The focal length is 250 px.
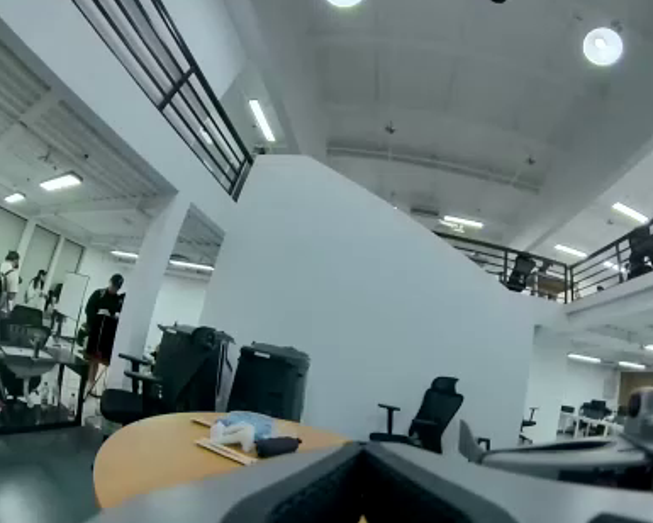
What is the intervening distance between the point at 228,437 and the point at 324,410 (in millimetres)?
1822

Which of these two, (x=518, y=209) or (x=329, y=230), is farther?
(x=518, y=209)

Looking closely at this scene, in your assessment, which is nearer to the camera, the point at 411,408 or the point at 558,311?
the point at 411,408

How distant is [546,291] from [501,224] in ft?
12.260

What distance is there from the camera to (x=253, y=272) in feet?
9.724

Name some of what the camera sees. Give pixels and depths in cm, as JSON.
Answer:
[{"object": "table", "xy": [156, 455], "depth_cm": 48.8}]

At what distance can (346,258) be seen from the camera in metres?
2.853

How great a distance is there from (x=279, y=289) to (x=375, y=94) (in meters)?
4.419

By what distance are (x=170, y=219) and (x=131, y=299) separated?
833 millimetres

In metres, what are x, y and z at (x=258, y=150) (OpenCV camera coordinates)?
(-1.065, -1.744, 3.992)

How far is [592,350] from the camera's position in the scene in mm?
4096

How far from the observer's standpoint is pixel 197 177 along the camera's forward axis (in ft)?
8.807

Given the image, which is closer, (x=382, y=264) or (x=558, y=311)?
(x=382, y=264)

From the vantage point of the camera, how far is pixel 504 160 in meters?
5.019

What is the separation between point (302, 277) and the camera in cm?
284.1

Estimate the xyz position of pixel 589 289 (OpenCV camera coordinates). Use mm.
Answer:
(5239, 290, 3590)

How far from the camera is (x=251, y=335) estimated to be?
104.80 inches

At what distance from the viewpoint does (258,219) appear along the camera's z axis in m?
3.251
